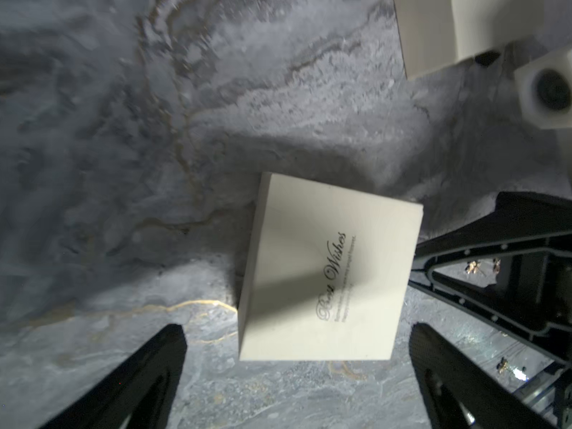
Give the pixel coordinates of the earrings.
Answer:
[475,267]

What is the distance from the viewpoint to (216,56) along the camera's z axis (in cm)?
11.6

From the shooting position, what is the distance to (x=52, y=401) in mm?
124

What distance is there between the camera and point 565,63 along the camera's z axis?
10.4 cm

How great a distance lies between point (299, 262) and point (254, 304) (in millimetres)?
26

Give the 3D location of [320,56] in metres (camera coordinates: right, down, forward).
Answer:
(0.020, -0.084, 0.131)

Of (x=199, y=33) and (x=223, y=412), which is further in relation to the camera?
(x=223, y=412)

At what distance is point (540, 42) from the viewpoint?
0.616 feet

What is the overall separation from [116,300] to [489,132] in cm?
27.9

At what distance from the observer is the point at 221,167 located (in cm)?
12.6

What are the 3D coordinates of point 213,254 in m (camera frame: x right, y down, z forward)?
(-0.039, 0.020, 0.134)

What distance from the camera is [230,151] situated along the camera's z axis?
126 millimetres

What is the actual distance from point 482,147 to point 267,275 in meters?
0.20

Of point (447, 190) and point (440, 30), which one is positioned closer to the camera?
point (440, 30)

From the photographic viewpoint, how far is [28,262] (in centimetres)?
11.0

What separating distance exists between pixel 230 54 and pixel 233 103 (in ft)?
0.07

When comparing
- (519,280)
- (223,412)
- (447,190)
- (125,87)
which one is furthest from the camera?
(447,190)

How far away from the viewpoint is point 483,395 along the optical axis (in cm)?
6.1
